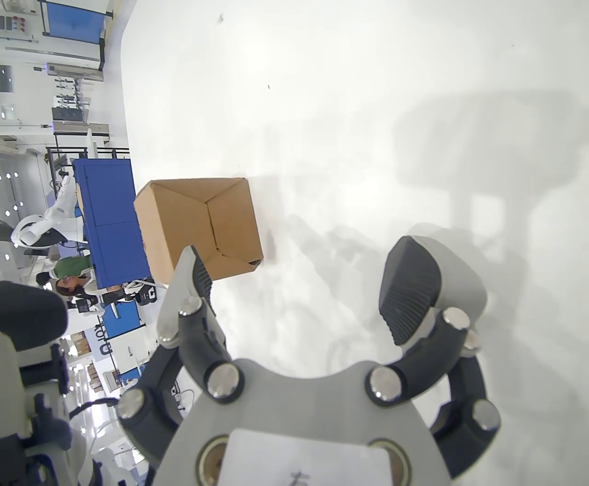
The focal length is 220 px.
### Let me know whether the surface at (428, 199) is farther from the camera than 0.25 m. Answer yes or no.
No

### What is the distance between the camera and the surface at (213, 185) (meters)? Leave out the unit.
0.173

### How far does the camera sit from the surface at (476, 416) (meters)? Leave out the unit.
0.057

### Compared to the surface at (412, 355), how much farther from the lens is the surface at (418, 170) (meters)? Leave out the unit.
0.043

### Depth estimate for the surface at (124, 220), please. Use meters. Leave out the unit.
1.048

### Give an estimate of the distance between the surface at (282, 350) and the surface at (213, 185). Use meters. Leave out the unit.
0.172

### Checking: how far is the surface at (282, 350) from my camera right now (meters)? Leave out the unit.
0.220

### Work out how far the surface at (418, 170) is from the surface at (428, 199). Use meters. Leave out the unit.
0.015

